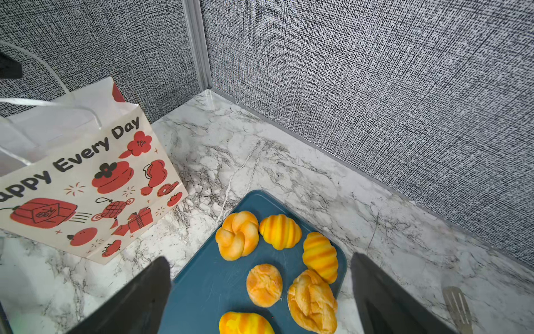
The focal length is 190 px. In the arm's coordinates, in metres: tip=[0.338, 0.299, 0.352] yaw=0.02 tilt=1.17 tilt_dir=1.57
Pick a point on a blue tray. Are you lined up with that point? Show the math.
Blue tray: pixel (208, 292)
Going straight down, the gripper lands at: (252, 315)
Gap right in the image: about -0.086 m
Gap up in the image: about 0.033 m
Image right, in the arm's axes = (cos(yaw), sin(yaw)) = (cos(0.02), sin(0.02)) = (1.000, 0.020)
Image up, in the arm's axes = (-sin(yaw), cos(yaw)) = (-0.020, 1.000)
Move = gap right * image right + gap up * image up = -0.086 * (1.000, 0.020) + 0.033 * (-0.020, 1.000) = (-0.087, 0.031) m
New position = tip + move = (0.338, 0.299) + (-0.087, 0.031) = (0.251, 0.330) m
Length of the move = sqrt((-0.087)^2 + 0.031^2) = 0.092 m
Lined up (within 0.02 m)? 0.092 >= 0.02, so no
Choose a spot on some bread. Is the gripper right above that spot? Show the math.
Bread: pixel (312, 303)
Going straight down, the gripper lands at: (252, 315)
Gap right in the image: about 0.105 m
Gap up in the image: about 0.016 m
Image right, in the arm's axes = (cos(yaw), sin(yaw)) = (cos(0.02), sin(0.02)) = (1.000, 0.020)
Image up, in the arm's axes = (-sin(yaw), cos(yaw)) = (-0.020, 1.000)
Move = gap right * image right + gap up * image up = 0.105 * (1.000, 0.020) + 0.016 * (-0.020, 1.000) = (0.105, 0.018) m
New position = tip + move = (0.338, 0.299) + (0.105, 0.018) = (0.443, 0.317) m
Length of the move = sqrt(0.105^2 + 0.018^2) = 0.107 m
Lined up (within 0.02 m)? 0.107 >= 0.02, so no
